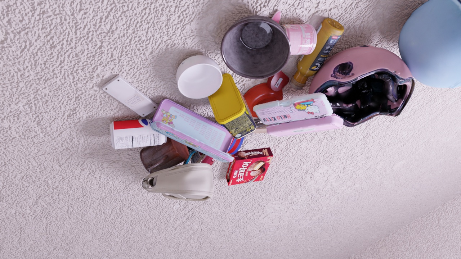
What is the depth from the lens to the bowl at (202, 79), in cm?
75.5
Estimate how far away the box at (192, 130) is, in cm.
80.9
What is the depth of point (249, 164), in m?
1.127
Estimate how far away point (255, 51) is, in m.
0.671
